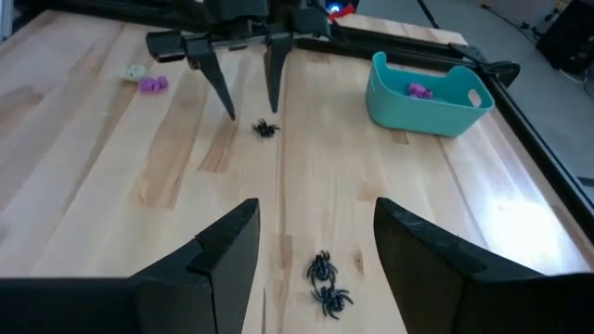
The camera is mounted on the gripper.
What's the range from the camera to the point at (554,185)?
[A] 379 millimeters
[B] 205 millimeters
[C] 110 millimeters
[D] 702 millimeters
[A] 379 millimeters
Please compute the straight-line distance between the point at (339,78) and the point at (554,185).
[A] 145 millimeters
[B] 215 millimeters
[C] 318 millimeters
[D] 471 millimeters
[C] 318 millimeters
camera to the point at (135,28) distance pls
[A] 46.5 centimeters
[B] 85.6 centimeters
[A] 46.5 centimeters
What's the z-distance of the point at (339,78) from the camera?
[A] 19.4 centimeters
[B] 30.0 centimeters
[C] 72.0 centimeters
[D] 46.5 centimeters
[D] 46.5 centimeters
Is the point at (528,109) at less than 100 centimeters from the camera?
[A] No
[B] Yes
[A] No
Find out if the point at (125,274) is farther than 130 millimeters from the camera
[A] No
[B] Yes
[B] Yes
